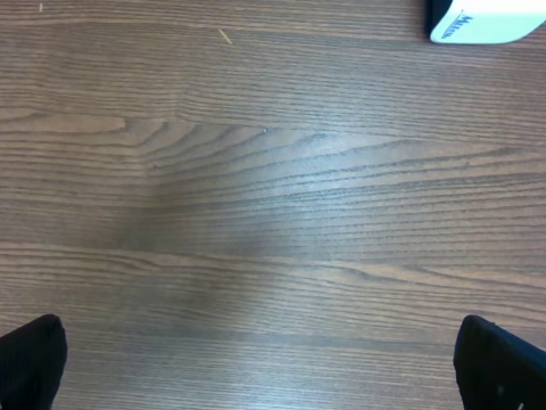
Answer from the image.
The range from the camera to the spot at (278, 222) is 35.0 centimeters.
From the spot at (362, 362) to the spot at (303, 21) it is 33.0 centimeters.
The spot at (21, 330) is at a depth of 7.8 centimeters.
The camera is separated from the spot at (304, 256) by 35.3 centimeters.
From the lens, the spot at (303, 21) is about 34.8 centimeters away.
